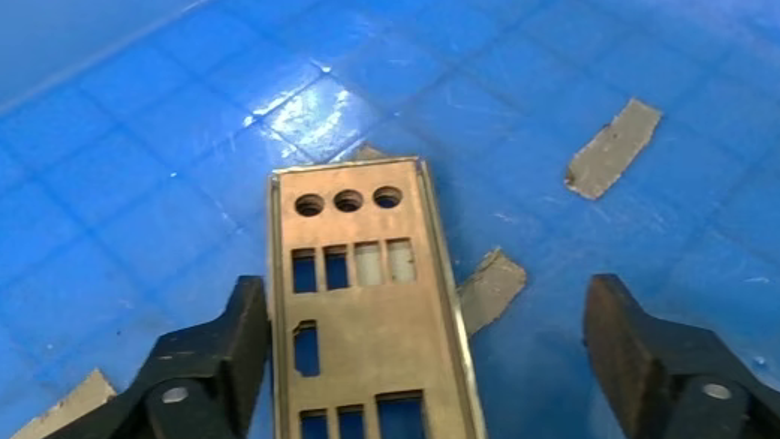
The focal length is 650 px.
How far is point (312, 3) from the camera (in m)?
0.24
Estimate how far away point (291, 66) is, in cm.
21.7
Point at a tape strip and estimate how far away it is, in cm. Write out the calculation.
Pixel: (488, 288)
Opposite edges: (469, 279), (505, 310)
Apparent span = sqrt((505 - 469)^2 + (310 - 279)^2) = 48 px
Real span: about 1.2 cm
Distance from the camera = focal length * real span / apparent span = 650 * 1.2 / 48 = 16.2 cm
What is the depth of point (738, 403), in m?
0.11
